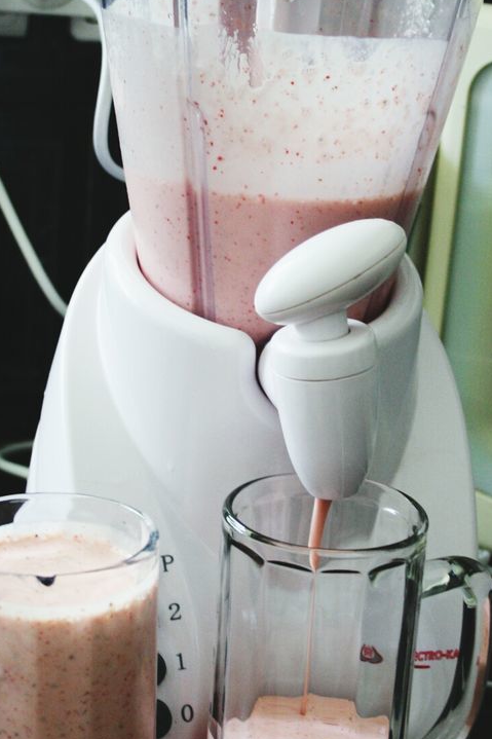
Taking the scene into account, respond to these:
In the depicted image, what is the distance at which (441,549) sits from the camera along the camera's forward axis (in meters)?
0.62

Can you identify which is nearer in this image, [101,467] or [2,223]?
[101,467]

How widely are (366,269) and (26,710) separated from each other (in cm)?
20

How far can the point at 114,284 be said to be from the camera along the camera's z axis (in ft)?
1.96

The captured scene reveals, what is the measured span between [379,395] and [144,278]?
0.37 ft

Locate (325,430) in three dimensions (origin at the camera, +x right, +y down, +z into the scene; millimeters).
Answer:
(30, 23, 529)

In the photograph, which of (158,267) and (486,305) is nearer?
(158,267)

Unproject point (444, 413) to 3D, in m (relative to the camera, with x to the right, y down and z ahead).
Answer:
(0.09, 0.02, 0.63)

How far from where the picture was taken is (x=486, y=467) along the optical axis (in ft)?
2.74

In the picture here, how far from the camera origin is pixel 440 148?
818mm

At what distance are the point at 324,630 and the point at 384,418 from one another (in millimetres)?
95

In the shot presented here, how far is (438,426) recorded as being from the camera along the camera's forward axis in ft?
2.07

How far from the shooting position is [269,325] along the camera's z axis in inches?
23.2

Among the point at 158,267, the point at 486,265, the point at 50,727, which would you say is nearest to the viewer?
the point at 50,727

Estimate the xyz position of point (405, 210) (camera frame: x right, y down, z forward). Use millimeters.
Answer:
(70, -70, 614)

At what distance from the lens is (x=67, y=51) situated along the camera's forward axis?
0.98m

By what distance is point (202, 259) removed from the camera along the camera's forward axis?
59 cm

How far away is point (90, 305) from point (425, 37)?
0.19m

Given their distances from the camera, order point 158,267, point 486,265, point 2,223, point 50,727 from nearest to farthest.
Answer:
1. point 50,727
2. point 158,267
3. point 486,265
4. point 2,223

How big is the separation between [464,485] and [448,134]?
26 centimetres

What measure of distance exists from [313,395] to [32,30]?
0.54m

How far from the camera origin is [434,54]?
23.7 inches
